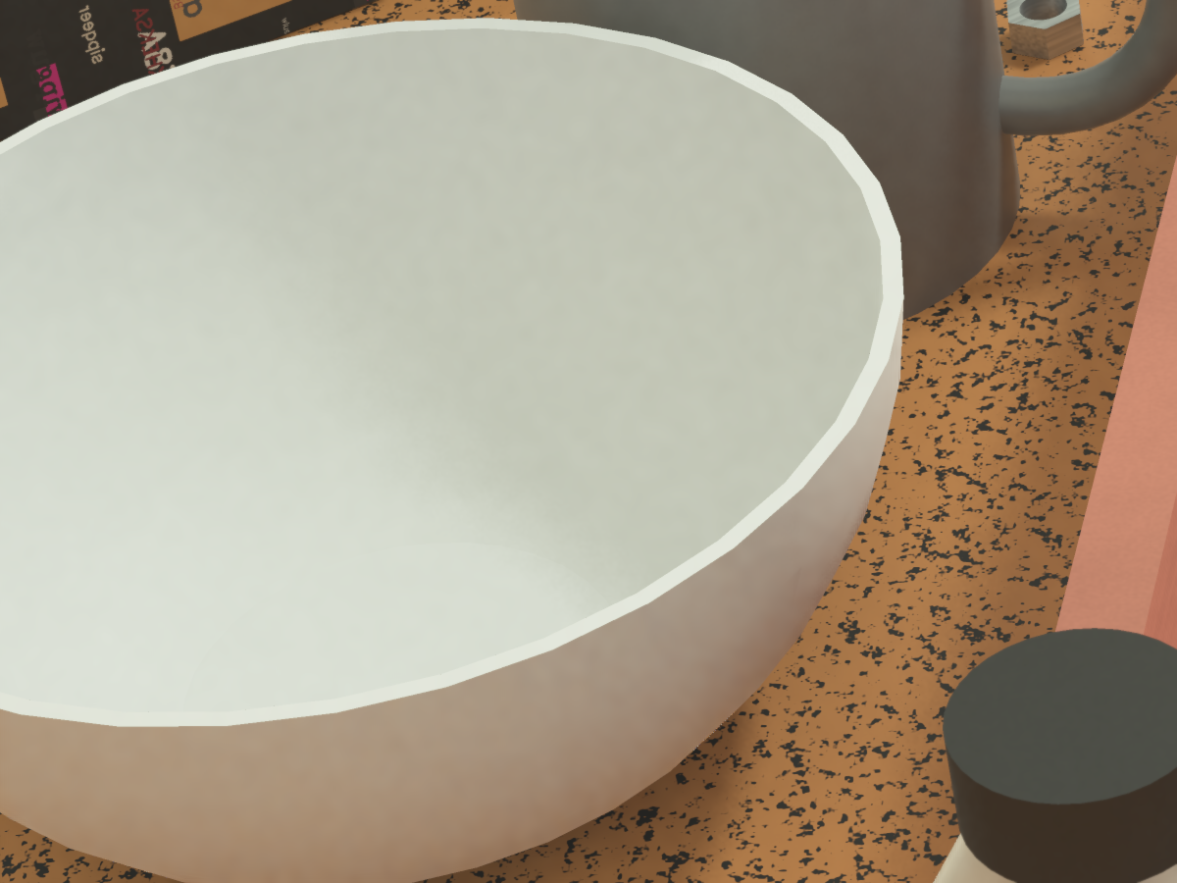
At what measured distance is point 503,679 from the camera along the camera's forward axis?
697 millimetres

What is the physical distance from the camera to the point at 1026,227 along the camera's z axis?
881 millimetres

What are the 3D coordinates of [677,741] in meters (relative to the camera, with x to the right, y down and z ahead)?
(0.013, 0.043, 0.734)

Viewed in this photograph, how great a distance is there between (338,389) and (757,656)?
13.5cm

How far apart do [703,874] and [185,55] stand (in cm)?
26.1

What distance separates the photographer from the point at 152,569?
0.828 metres

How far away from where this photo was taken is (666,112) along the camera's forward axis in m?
0.817

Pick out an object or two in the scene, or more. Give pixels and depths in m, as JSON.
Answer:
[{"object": "bowl", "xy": [418, 439], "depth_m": 0.841}]

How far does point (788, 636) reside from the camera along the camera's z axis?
74.0 cm

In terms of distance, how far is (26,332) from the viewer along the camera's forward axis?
829mm

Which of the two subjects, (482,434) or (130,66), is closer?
(482,434)

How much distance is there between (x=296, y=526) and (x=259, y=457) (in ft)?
0.044

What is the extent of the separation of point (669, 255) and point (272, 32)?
16.9 cm

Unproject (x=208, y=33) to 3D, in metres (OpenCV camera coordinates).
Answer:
(-0.071, -0.076, 0.964)

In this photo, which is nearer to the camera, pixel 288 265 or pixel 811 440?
pixel 811 440

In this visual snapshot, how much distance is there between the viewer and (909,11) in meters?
0.836

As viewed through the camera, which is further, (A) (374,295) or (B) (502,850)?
(A) (374,295)

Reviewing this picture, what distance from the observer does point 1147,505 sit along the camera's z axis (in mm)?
692
